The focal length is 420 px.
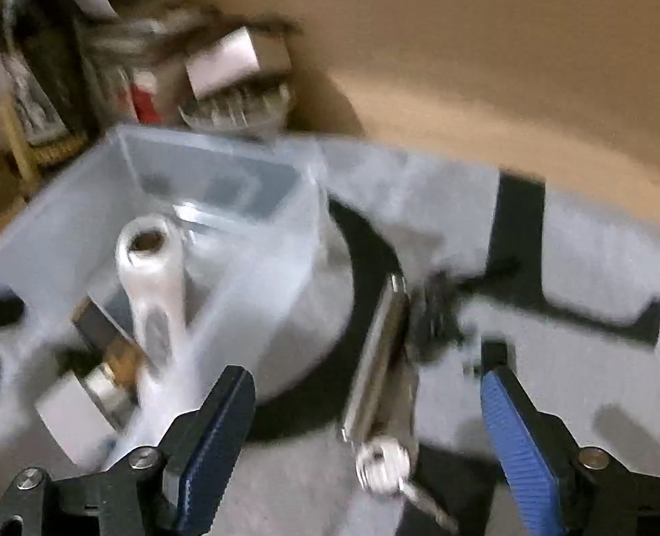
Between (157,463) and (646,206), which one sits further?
(646,206)

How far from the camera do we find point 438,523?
162mm

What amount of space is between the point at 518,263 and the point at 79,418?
0.927 feet

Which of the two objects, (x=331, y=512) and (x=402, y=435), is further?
(x=402, y=435)

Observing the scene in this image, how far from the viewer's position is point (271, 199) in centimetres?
25.2

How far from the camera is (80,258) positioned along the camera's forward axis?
25.7 cm

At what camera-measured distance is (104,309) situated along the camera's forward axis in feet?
0.814

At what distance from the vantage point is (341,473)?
18.2 cm

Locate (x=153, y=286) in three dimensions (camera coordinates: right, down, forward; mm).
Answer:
(-99, 10, 220)

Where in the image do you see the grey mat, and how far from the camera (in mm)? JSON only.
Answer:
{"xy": [615, 298], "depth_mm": 247}

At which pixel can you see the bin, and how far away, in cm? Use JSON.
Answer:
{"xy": [214, 189], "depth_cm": 26.7}

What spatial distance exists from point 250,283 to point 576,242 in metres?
0.244

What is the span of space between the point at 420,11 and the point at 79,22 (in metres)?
0.301

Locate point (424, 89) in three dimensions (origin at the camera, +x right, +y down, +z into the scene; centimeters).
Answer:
(8.4, -16.4, 35.3)

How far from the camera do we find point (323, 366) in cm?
22.4

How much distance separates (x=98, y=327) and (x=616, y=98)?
43.1 centimetres

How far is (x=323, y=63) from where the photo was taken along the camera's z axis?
1.213 feet

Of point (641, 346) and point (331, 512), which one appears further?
point (641, 346)

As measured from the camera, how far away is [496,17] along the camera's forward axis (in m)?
0.281
